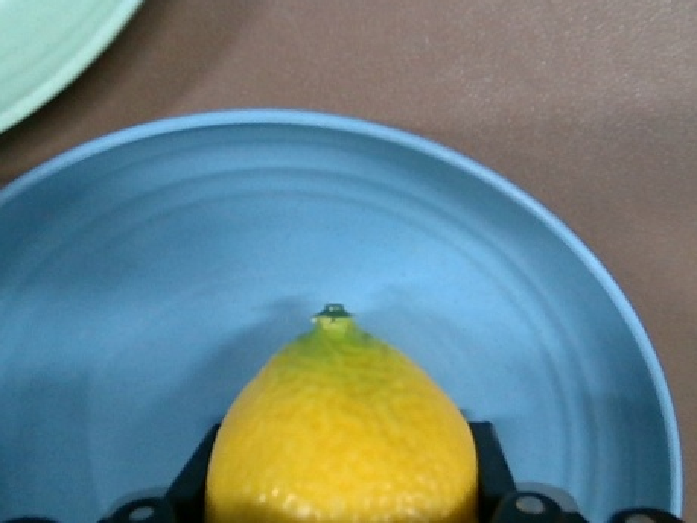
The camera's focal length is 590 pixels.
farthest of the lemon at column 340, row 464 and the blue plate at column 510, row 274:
the blue plate
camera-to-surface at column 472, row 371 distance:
149 mm
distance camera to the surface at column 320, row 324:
137 mm
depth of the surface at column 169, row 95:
147 mm
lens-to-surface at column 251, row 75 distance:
145 mm
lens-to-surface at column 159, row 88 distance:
147 mm
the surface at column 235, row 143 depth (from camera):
135 mm
